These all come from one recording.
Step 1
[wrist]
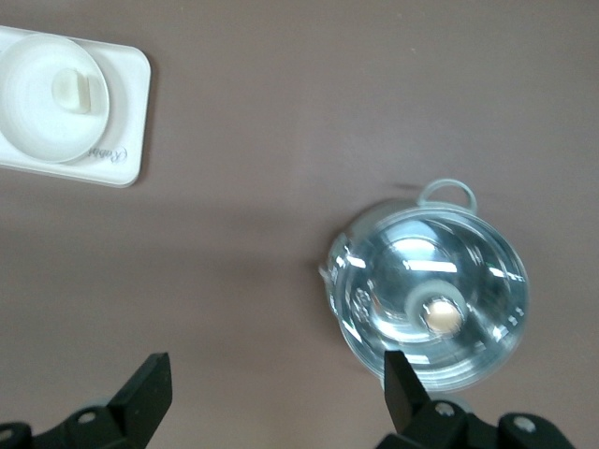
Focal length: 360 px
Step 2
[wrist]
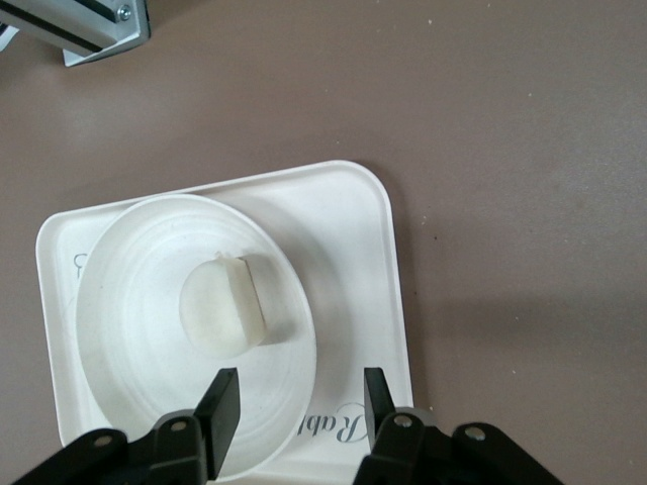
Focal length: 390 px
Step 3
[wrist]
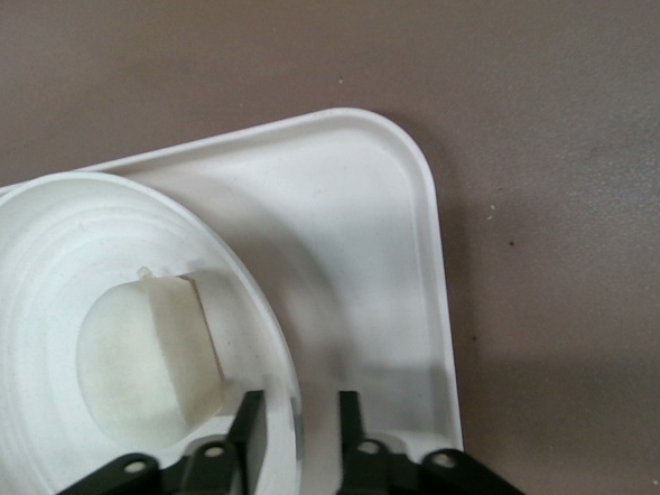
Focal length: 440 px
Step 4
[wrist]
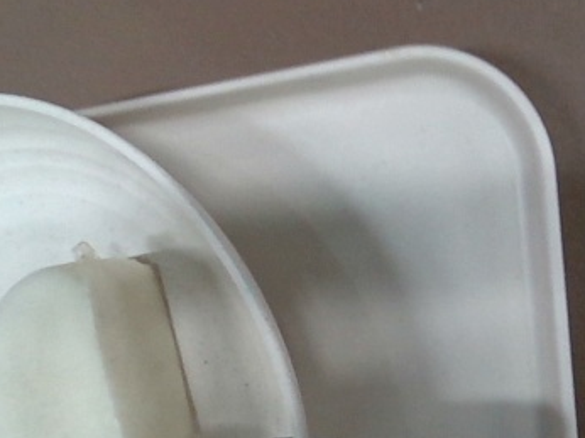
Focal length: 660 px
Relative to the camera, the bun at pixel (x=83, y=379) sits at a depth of 0.163 m.
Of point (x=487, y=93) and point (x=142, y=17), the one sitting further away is point (x=142, y=17).
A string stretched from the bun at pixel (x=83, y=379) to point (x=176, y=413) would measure 0.029 m.
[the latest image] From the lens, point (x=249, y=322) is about 0.180 m away.
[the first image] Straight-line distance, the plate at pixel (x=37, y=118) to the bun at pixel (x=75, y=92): 0.094 m.
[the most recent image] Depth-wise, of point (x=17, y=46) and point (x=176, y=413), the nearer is point (x=176, y=413).
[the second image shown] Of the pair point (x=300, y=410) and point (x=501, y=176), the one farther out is point (x=300, y=410).
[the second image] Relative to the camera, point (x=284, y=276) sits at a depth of 0.264 m.
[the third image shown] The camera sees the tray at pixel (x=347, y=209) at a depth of 0.162 m.
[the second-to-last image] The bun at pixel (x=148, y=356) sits 0.155 m from the camera.
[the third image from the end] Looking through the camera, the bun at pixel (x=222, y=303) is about 0.242 m away.
